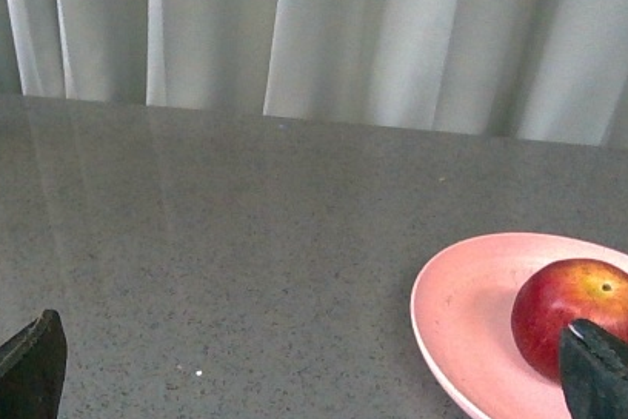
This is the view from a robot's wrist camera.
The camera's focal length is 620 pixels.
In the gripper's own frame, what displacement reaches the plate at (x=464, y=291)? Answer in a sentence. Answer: It's 15.4 centimetres to the right, 21.8 centimetres down and 29.3 centimetres forward in the gripper's frame.
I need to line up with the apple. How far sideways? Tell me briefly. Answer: Close to 18.8 centimetres to the right.
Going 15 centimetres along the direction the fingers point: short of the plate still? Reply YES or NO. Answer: YES
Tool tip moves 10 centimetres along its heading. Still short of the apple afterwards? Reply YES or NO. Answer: YES
